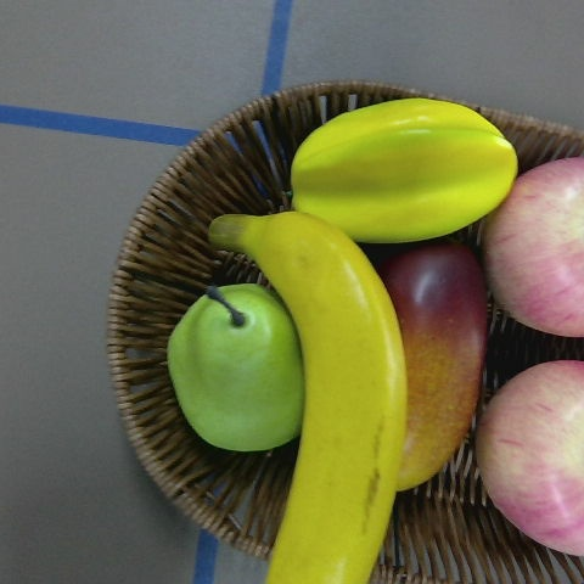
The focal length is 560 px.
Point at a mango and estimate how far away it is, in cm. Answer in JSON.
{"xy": [438, 347], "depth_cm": 21.3}
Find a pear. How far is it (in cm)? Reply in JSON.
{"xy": [236, 377], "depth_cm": 20.0}
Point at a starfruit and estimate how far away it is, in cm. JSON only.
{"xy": [404, 169], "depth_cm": 21.9}
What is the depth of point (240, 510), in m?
0.233
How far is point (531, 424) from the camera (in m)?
0.214
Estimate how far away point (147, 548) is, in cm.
26.4
